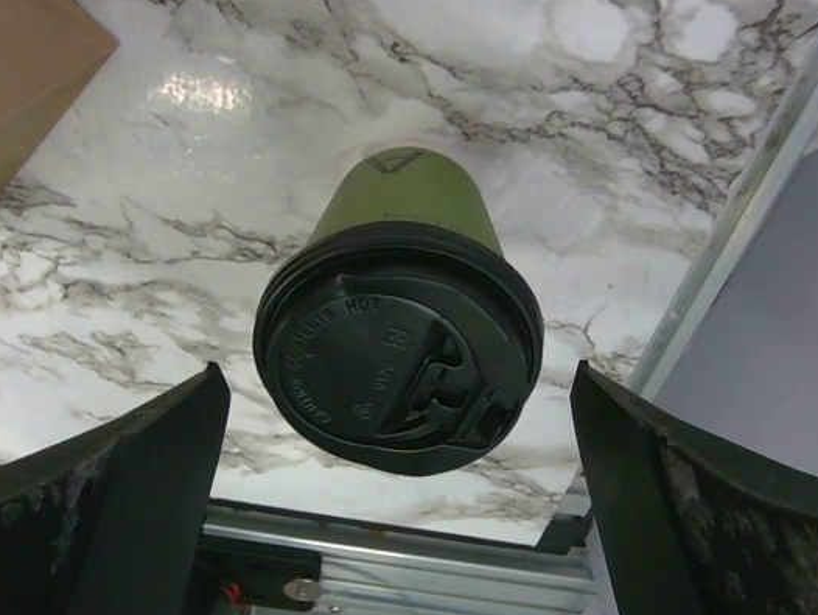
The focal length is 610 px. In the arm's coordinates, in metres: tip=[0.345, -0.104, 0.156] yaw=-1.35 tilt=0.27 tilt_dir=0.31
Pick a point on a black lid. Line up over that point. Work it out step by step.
Black lid: at (398, 333)
Where the gripper would land: (402, 314)
Gap right in the picture ≈ -0.002 m
Gap up in the picture ≈ -0.007 m
Picture right, in the arm's axes = (cos(yaw), sin(yaw)) = (cos(-1.35), sin(-1.35)) = (0.219, -0.976)
Picture up, in the arm's axes = (-sin(yaw), cos(yaw)) = (0.976, 0.219)
Move = gap right × picture right + gap up × picture up = -0.002 × (0.219, -0.976) + (-0.007) × (0.976, 0.219) = (-0.007, 0.000) m
Goal = tip + move = (0.345, -0.104) + (-0.007, 0.000) = (0.338, -0.104) m
Length of the move = √((-0.007)² + 0.000²) = 0.007 m
Lined up before the move (within 0.02 m)? 0.007 < 0.02, so yes
